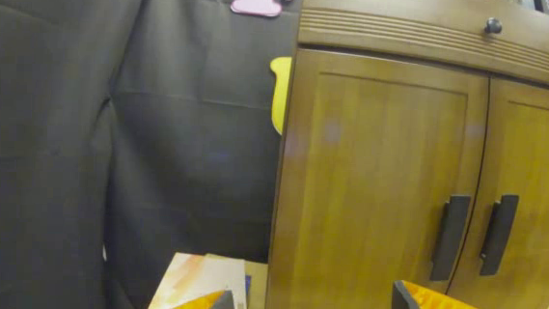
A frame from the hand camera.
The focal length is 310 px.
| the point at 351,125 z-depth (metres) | 0.41 |
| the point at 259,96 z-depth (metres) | 0.99 |
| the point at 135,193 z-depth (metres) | 0.91 |
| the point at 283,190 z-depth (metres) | 0.43 |
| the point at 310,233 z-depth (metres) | 0.44 |
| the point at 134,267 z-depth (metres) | 0.91 |
